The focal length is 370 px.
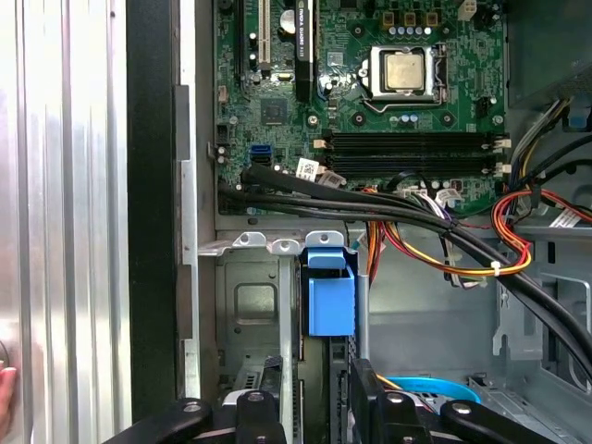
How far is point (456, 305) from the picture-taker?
327 millimetres

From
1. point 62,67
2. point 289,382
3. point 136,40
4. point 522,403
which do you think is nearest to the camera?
point 136,40

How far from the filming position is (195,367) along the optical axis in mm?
157

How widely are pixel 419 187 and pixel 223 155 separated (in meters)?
0.163

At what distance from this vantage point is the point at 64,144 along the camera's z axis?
0.321m

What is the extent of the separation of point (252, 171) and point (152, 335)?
13.6 cm

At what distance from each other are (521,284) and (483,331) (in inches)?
4.75

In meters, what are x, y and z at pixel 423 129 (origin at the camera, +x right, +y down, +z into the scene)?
(0.107, -0.082, 0.309)

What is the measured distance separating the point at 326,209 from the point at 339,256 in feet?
0.261

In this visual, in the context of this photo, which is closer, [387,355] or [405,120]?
[405,120]

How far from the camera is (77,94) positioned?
1.054 feet

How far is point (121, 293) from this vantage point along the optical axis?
0.322m

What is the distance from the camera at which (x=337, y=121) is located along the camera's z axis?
1.008 ft

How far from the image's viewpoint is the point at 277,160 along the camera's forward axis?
1.006ft

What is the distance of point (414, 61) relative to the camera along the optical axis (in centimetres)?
30.3

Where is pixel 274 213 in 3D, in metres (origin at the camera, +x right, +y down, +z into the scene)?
(-0.019, -0.011, 0.311)

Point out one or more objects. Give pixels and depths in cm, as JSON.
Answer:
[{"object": "disk", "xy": [330, 300], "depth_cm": 16.6}, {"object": "drive cage", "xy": [245, 306], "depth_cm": 32.1}]

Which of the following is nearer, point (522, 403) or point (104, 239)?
point (522, 403)
